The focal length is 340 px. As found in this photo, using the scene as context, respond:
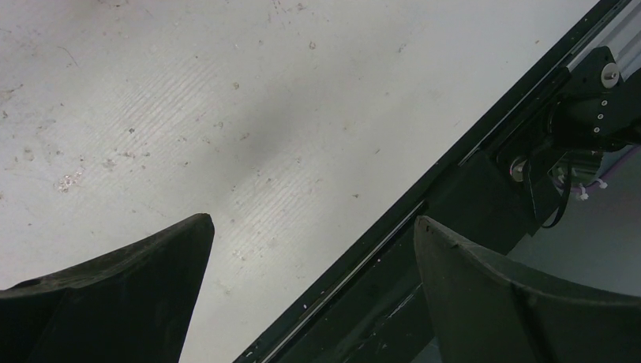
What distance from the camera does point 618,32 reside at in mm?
412

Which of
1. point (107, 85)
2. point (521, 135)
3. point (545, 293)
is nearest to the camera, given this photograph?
point (545, 293)

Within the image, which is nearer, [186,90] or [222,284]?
[186,90]

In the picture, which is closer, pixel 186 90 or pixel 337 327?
pixel 186 90

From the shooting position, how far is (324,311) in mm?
365

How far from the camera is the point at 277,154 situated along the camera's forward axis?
0.321m

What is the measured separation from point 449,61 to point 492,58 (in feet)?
0.178

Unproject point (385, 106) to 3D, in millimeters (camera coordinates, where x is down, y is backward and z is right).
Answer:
(-75, -342, 65)

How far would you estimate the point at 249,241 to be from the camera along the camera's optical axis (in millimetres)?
328

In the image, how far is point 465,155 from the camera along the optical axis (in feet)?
1.252

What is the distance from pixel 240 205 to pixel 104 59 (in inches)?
6.34

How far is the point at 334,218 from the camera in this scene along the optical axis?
34.9cm

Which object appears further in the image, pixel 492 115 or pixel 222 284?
pixel 492 115

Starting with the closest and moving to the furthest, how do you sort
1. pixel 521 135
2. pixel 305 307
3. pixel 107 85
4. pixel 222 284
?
pixel 107 85 → pixel 222 284 → pixel 305 307 → pixel 521 135

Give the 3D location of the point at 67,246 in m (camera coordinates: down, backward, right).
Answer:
(0.055, -0.286, -0.212)

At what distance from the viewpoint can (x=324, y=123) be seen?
0.328 meters

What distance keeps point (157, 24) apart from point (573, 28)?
0.443 meters

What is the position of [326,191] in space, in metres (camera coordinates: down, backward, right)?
(0.010, -0.341, 0.006)

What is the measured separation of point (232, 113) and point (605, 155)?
1.531 feet

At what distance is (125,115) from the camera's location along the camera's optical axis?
0.281m

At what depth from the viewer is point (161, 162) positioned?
0.967 ft

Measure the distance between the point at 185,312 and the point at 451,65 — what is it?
0.340m

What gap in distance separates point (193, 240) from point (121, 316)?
4.6 centimetres
